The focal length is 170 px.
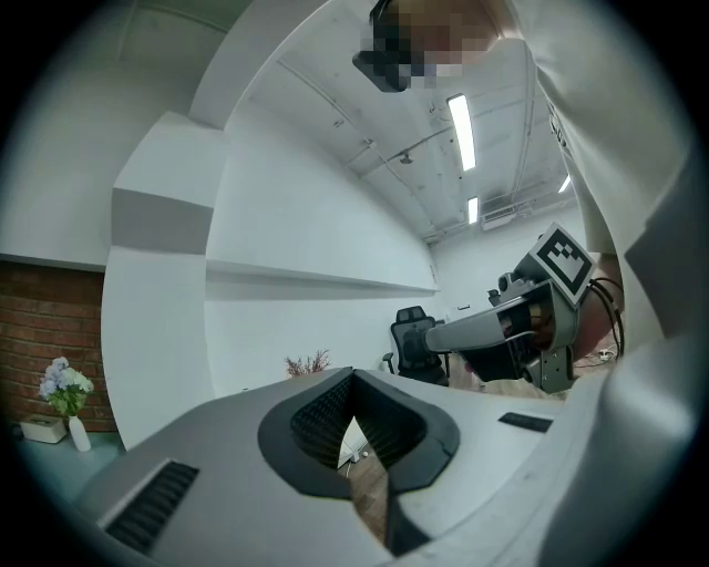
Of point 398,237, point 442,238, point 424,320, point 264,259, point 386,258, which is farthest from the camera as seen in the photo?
point 442,238

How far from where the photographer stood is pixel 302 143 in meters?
1.279

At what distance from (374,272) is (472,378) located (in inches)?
76.40

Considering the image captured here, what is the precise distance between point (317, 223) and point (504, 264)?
4.912 metres

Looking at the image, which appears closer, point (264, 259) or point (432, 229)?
point (264, 259)

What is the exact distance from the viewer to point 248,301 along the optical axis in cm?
80.0

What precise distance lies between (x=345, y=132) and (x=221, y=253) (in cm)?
176.4

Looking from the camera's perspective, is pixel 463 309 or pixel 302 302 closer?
pixel 302 302

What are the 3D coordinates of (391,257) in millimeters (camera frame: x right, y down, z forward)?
(478, -338, 2133)

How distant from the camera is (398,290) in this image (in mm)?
2411

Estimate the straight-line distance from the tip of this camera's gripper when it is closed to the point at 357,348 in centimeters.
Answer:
137.3

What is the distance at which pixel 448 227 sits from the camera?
4080 mm

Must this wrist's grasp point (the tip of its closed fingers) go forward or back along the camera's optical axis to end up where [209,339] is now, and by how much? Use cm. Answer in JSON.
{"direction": "forward", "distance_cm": 49.0}

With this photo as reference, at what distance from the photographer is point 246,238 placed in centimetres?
72.2

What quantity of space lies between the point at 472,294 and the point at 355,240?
403.4 centimetres

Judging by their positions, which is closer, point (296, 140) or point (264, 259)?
point (264, 259)

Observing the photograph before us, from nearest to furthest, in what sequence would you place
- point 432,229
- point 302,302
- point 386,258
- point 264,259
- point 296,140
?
point 264,259 < point 302,302 < point 296,140 < point 386,258 < point 432,229

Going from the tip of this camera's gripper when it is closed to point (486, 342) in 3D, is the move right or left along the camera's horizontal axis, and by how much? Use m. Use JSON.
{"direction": "right", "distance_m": 0.101}

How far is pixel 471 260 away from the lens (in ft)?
13.455

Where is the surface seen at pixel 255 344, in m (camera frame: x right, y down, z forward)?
(-0.513, 0.319, 0.766)

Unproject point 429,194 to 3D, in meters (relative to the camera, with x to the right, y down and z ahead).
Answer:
(1.469, -1.762, 2.927)

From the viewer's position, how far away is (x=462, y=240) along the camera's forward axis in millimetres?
4305

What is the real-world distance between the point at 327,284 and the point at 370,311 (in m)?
0.611

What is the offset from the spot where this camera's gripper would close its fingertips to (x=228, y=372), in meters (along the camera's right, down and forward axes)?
(-0.595, 0.364, 0.511)

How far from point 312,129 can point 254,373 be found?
2149 mm

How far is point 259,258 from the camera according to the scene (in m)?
0.760

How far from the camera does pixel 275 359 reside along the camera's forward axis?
2.718ft
